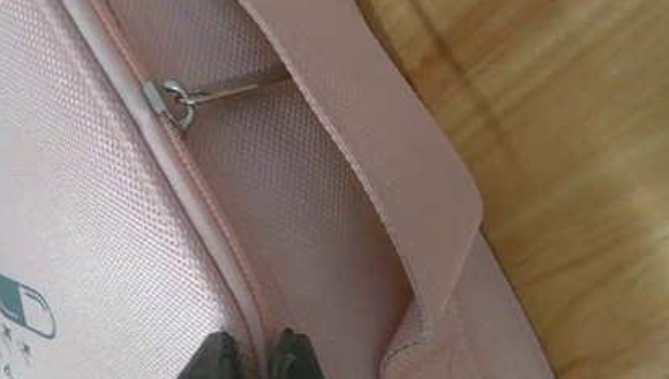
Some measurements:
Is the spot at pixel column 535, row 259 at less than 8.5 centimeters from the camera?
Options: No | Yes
No
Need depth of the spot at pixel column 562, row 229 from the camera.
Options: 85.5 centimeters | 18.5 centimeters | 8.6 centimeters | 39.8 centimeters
18.5 centimeters
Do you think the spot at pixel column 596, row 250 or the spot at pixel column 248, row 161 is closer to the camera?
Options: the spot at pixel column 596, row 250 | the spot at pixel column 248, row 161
the spot at pixel column 248, row 161
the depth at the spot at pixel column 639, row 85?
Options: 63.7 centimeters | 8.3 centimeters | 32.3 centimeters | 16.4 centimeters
16.4 centimeters
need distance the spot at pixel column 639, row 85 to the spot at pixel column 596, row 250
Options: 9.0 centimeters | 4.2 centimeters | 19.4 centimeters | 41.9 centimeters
4.2 centimeters
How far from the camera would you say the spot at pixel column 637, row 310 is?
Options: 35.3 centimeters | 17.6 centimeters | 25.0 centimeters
17.6 centimeters
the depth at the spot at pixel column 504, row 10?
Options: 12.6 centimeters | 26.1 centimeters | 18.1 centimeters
18.1 centimeters
